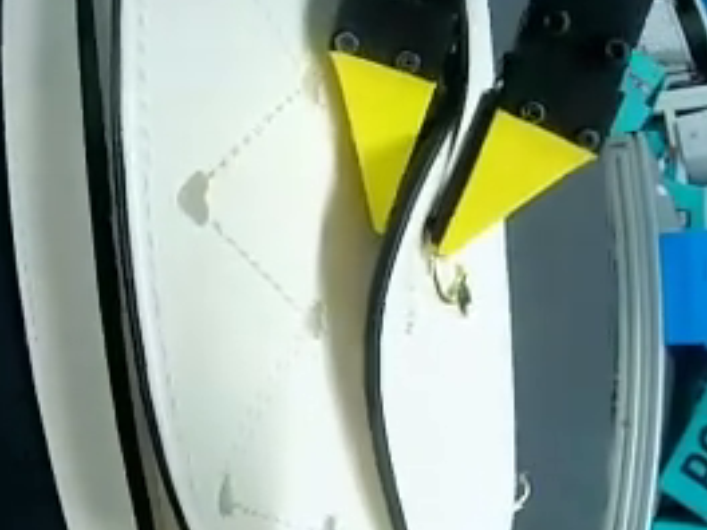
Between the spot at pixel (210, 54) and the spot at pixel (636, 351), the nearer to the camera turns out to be the spot at pixel (210, 54).
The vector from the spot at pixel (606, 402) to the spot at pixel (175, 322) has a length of 45 centimeters.
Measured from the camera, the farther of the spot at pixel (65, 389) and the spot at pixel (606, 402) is the spot at pixel (606, 402).
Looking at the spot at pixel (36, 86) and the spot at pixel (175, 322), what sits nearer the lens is the spot at pixel (175, 322).
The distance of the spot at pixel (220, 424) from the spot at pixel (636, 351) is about 92 centimeters.
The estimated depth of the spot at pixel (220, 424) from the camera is 9 centimeters.
